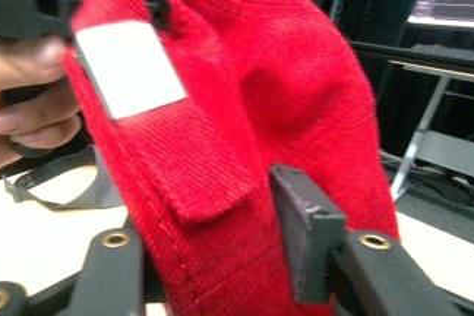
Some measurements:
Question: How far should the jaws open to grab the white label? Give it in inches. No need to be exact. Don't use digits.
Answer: One inch.

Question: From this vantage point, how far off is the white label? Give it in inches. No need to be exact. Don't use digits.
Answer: Four inches.

